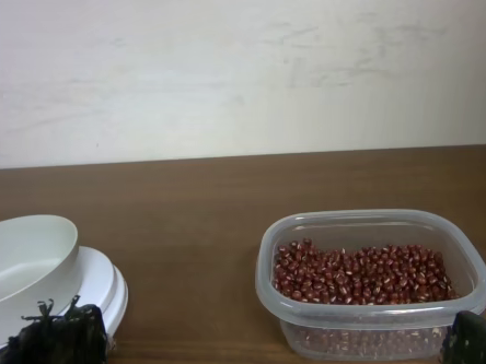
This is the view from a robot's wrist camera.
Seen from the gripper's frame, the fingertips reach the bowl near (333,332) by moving 35 mm right, 114 mm down and 110 mm forward.
